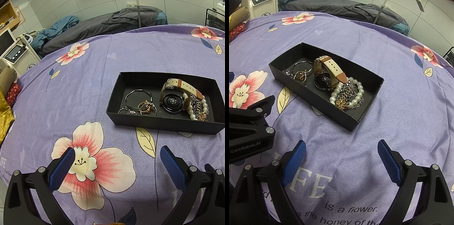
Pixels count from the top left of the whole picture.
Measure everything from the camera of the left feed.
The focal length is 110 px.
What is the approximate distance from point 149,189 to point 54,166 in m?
0.132

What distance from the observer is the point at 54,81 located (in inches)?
13.06

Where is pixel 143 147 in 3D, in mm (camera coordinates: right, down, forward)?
(48, 56, 157)

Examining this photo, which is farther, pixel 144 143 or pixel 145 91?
pixel 145 91

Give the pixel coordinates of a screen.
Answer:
(2, 45)

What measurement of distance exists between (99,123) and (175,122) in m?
0.134

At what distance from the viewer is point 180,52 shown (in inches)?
9.11

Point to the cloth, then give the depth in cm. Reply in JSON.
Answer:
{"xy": [83, 86], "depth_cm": 26.6}

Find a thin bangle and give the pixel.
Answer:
(138, 99)

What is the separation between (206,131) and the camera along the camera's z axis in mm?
118

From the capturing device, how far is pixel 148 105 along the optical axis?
0.593 ft

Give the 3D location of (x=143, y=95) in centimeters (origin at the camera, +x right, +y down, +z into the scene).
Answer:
(6.2, -3.5, 20.5)

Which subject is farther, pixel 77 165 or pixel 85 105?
pixel 85 105

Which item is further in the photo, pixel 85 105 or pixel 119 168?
pixel 85 105

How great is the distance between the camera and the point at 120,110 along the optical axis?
0.204 metres

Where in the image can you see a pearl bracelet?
(190,108)

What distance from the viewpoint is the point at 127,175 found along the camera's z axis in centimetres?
13.9

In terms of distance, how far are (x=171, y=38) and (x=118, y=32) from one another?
0.467 m

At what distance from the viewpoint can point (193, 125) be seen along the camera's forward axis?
0.388 ft

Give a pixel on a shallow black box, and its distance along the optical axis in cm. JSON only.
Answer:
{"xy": [166, 122], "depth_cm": 13.5}

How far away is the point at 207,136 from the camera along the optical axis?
0.397ft

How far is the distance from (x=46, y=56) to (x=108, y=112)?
0.614 m

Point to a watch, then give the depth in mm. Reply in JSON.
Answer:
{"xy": [172, 103], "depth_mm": 166}
